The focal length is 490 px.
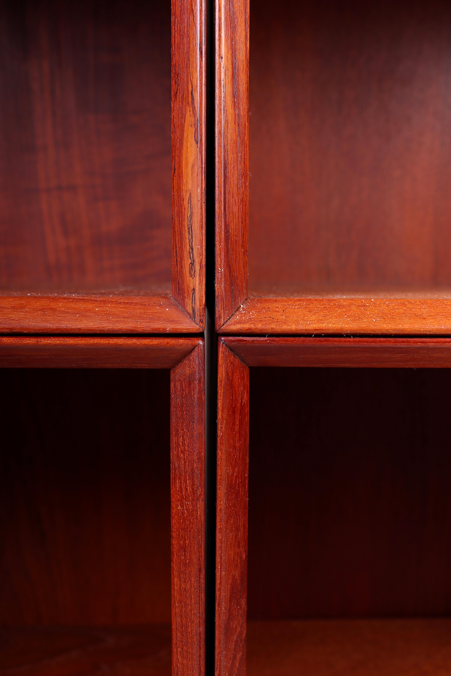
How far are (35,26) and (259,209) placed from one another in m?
0.36

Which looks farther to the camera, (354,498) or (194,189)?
(354,498)

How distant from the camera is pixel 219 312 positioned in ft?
1.09

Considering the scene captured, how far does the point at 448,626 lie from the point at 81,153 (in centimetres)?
80

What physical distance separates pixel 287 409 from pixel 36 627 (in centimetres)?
46

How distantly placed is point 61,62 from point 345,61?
1.18 feet

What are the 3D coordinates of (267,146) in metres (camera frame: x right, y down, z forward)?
(0.05, -0.24, 0.63)

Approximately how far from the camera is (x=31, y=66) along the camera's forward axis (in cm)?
61

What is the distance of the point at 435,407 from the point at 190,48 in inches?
22.1

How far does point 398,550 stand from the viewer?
0.70 meters

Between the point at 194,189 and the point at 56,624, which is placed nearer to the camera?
the point at 194,189

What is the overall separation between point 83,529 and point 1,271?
14.4 inches

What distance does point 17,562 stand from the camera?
0.68 m

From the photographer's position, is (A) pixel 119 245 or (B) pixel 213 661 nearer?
(B) pixel 213 661

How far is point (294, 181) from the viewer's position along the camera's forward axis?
632 millimetres

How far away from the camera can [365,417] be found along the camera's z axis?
68 cm

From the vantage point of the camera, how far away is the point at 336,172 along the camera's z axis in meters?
0.63

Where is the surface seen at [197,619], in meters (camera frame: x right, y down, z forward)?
(-0.02, 0.20, 0.34)

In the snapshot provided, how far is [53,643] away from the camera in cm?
64

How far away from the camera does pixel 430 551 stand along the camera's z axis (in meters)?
0.70

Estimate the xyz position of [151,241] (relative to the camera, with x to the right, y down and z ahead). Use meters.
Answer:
(-0.10, -0.13, 0.64)
